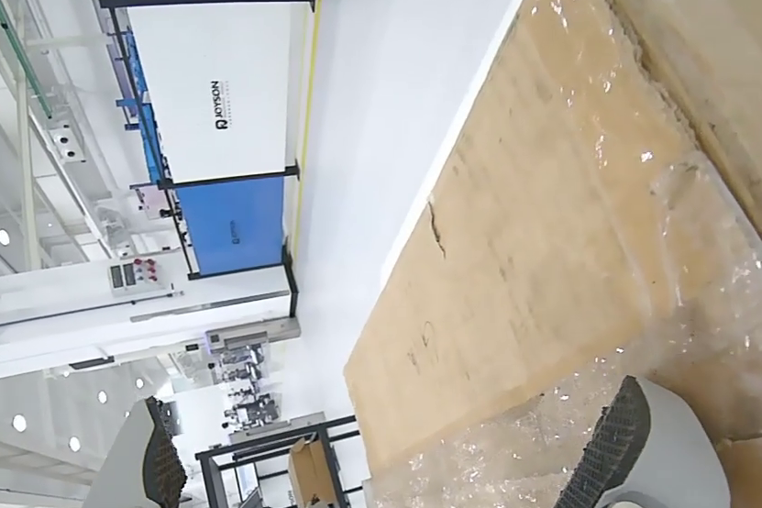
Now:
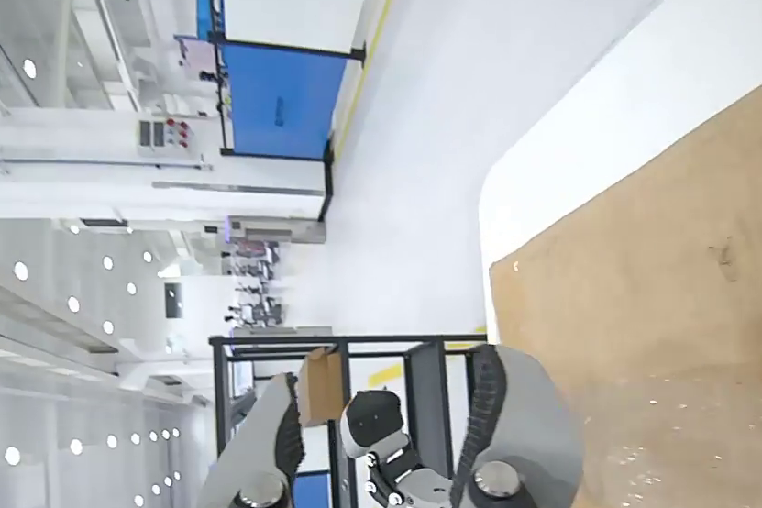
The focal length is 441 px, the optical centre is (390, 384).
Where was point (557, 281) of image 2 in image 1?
[370, 377]
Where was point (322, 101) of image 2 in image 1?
[270, 214]
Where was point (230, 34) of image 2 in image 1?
[176, 178]
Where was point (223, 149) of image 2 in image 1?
[190, 275]
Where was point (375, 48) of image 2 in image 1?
[305, 162]
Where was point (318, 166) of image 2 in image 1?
[279, 270]
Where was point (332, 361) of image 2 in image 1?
[314, 449]
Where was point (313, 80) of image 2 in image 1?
[258, 199]
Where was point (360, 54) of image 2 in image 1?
[294, 170]
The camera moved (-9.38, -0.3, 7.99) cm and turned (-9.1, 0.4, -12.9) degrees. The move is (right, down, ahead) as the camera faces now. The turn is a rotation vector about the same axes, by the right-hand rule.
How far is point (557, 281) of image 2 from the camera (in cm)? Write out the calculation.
Match in image 1: (370, 377)
Lens distortion: small
With the camera's turn undone = (370, 377) rotated by (9.1, -0.4, 12.9) degrees = (377, 302)
Shift in x = 377 - 557 = -180 px
Pixels from centre = 377 - 390 = -13 px
Depth = (focal length * move right - pixels from centre * move ahead) / shift = (441 * (-9.38) - (-13) * 7.99) / (-180) = (-4136.58 - (-103.87)) / (-180) = -4032.71 / (-180) = 22.4 cm
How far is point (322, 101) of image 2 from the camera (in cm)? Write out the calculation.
Match in image 1: (270, 214)
Lens distortion: too large to triangulate
Depth: about 388.1 cm
